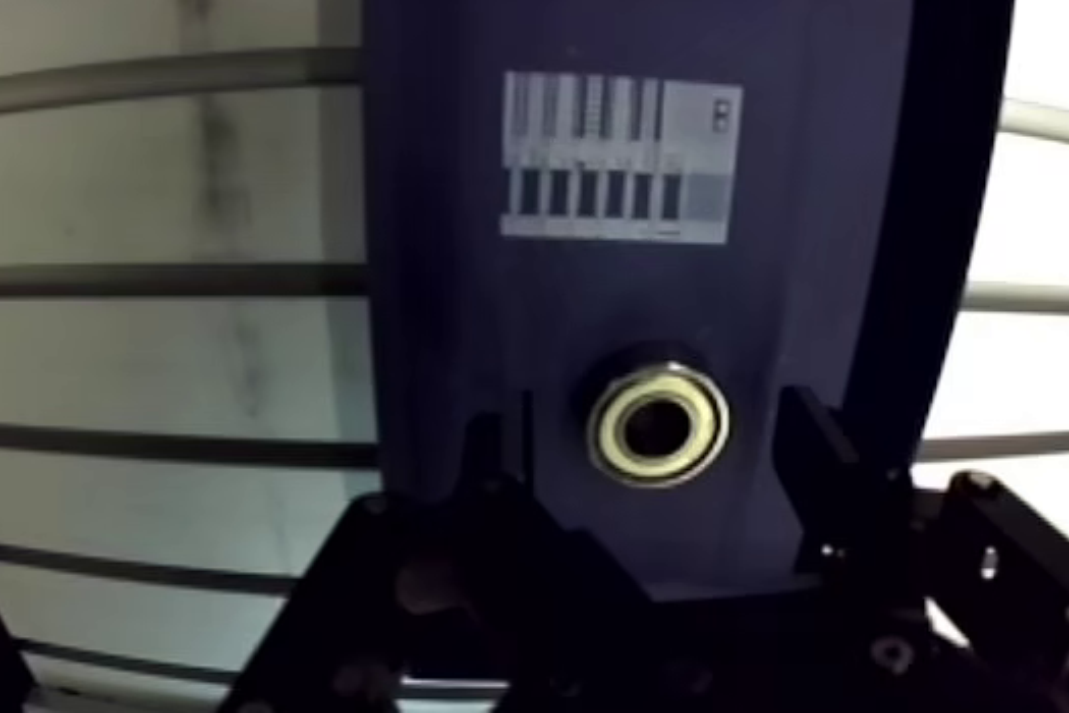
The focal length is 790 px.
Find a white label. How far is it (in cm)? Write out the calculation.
Pixel: (617, 141)
Edges: (503, 153), (733, 162)
Apparent size = sqrt((733 - 503)^2 + (162 - 153)^2) = 230 px
Actual size ≈ 5.0 cm
Depth = focal length * actual size / apparent size = 790 * 5.0 / 230 = 17.2 cm
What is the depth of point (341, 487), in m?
0.207
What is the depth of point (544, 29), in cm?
15.0
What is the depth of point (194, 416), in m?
0.196
